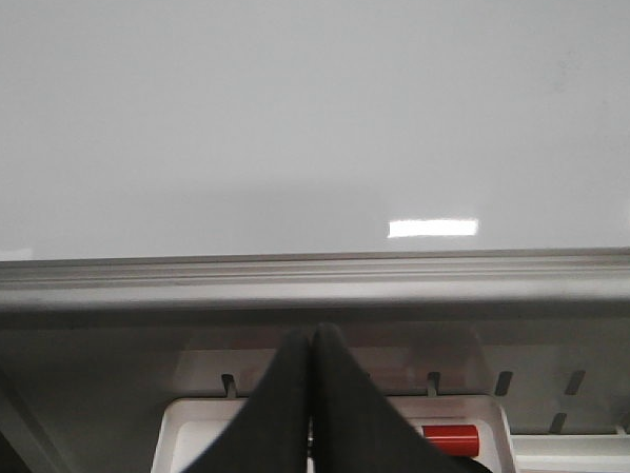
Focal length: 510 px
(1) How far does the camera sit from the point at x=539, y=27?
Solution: 19.0 cm
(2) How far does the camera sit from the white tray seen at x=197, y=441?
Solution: 30.7 cm
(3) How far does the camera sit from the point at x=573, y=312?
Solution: 19.7 cm
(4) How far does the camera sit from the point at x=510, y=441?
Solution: 28.6 cm
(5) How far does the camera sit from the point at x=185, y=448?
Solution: 30.3 cm
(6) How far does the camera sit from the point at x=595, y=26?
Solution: 18.8 cm
